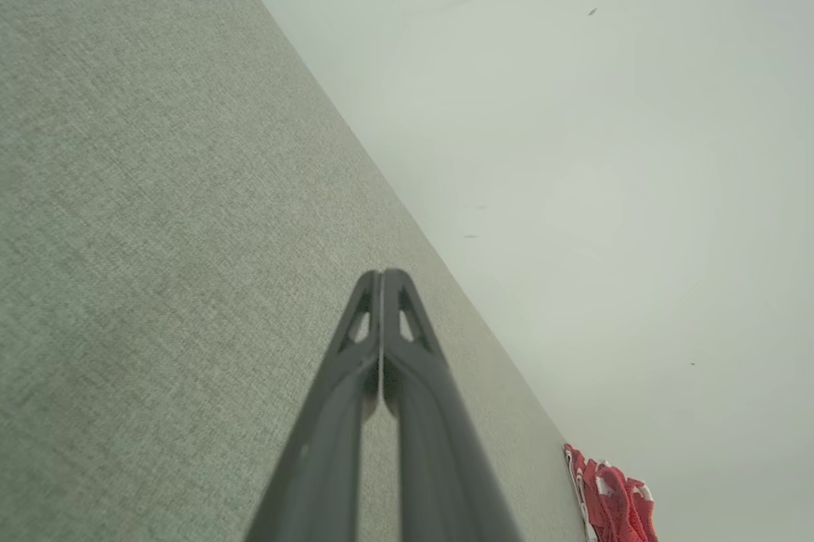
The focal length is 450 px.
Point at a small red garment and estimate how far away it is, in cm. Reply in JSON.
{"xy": [620, 521], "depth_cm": 49.7}
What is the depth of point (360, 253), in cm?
34.0
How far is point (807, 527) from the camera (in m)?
0.89
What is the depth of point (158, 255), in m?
0.18
